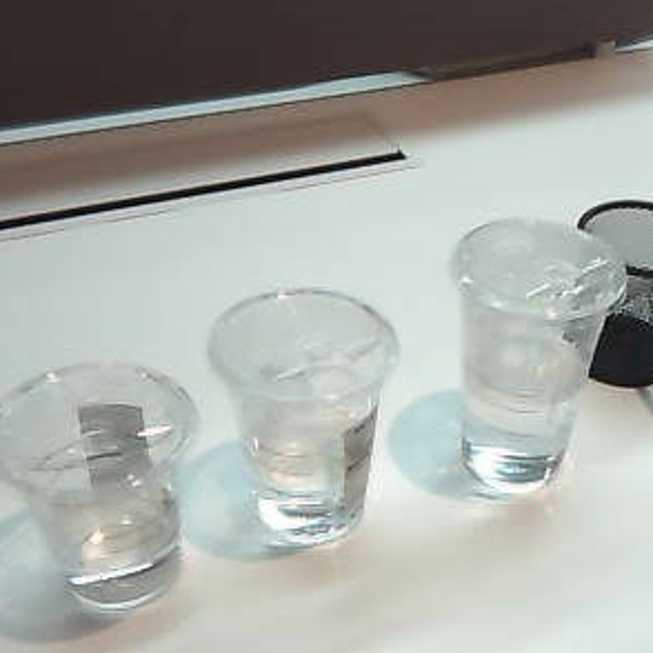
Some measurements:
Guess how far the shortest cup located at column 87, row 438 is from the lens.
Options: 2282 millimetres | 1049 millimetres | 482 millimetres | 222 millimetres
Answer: 482 millimetres
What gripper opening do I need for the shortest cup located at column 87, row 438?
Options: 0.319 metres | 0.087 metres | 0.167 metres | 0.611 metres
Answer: 0.087 metres
